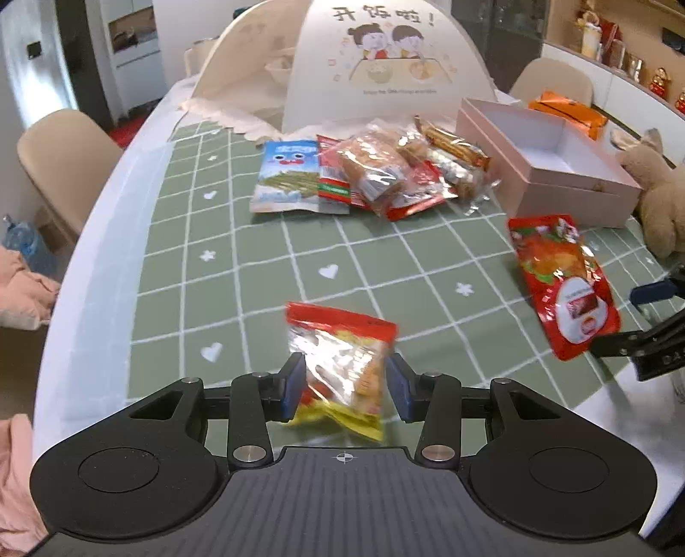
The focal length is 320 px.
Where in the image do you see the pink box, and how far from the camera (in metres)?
(544, 161), 0.388 metres

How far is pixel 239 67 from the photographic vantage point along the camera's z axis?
1.878 feet

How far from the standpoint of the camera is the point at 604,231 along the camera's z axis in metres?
0.29

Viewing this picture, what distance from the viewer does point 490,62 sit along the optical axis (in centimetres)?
136.5

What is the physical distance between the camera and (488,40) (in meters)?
1.29

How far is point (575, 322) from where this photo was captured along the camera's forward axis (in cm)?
19.8

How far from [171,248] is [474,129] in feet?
1.21

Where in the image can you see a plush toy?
[659, 202]

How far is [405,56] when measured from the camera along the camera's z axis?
39.3cm

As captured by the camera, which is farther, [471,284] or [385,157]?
[385,157]

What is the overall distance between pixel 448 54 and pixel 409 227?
356mm

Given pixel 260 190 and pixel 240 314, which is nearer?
pixel 240 314

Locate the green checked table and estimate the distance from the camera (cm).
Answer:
(240,266), 25.2 cm

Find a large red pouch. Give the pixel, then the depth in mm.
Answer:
(561, 283), 212 mm

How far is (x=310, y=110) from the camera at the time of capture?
1.301ft

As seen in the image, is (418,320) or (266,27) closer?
(418,320)

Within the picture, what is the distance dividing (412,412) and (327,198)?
0.22m

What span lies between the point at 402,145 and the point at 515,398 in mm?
293

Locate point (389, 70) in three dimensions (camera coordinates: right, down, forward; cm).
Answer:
(6.8, -31.3, 39.6)

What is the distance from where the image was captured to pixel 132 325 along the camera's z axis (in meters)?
0.21

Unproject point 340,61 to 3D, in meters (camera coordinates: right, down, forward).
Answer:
(-0.004, -0.316, 0.379)
